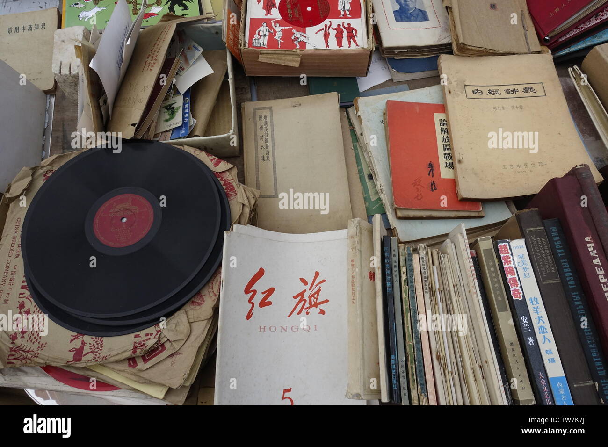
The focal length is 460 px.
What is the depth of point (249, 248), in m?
0.542
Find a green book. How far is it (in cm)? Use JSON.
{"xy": [407, 327], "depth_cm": 47.0}
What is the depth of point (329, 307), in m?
0.547
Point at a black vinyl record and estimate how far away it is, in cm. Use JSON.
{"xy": [120, 229], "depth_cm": 56.8}
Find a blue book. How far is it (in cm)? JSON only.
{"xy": [391, 320], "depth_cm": 47.0}
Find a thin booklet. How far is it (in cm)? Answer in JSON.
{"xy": [283, 319], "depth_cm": 53.9}
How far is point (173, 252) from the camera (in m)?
0.549
